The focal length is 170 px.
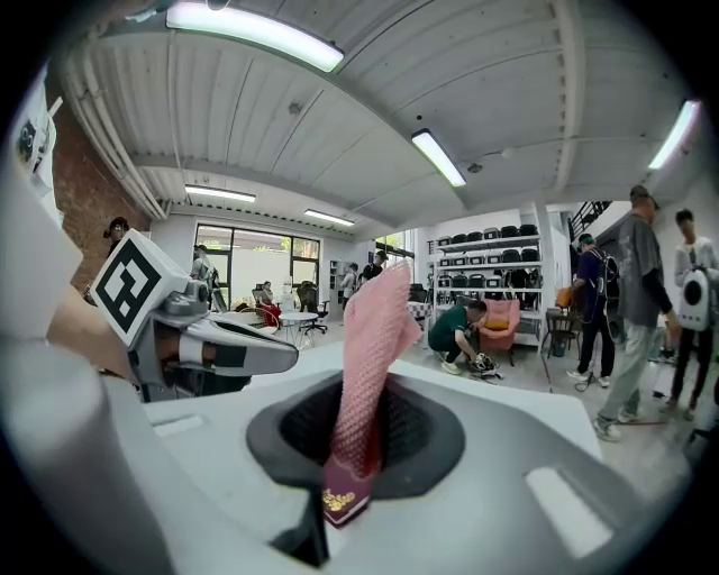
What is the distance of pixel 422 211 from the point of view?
12.999 ft

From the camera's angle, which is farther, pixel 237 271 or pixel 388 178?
pixel 237 271

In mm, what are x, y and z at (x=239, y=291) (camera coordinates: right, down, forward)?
(-3271, 143, 4003)

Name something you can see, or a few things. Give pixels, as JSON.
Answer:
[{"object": "book", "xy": [342, 499]}, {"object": "cloth", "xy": [370, 358]}]

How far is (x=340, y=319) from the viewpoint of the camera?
5.323 metres

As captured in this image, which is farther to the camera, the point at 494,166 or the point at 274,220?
the point at 274,220

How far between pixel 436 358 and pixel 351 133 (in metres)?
3.425

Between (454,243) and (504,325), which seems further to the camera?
(454,243)

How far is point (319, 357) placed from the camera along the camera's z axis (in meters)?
0.563

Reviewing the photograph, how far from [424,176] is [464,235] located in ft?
4.735

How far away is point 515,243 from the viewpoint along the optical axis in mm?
2443

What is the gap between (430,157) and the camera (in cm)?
167.4

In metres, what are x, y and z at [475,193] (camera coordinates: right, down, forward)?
(2.377, -1.915, 2.843)

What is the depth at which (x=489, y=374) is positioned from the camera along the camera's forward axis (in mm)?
1596

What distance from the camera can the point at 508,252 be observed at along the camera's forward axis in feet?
8.064

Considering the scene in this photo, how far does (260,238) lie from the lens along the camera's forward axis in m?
4.372

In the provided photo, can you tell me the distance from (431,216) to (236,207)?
4989 mm

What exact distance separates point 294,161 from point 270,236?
2939mm
